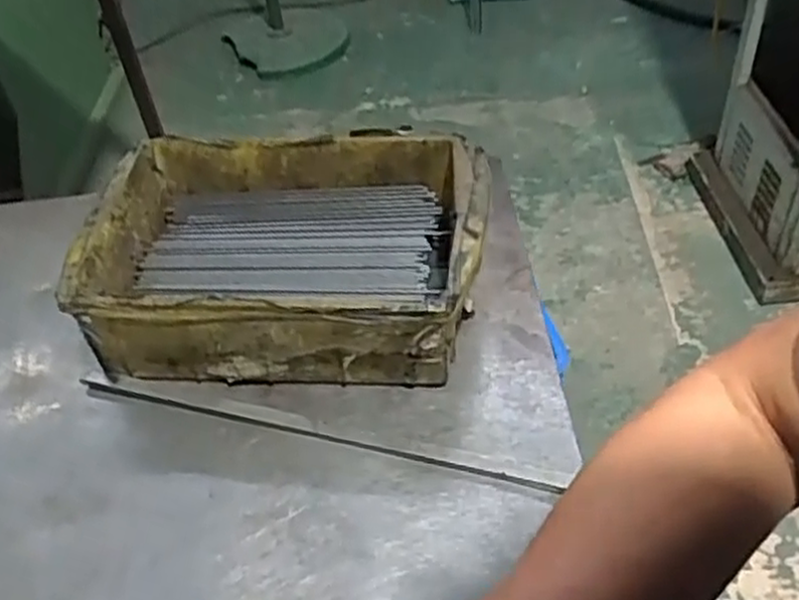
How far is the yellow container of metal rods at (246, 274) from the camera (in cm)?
53.2
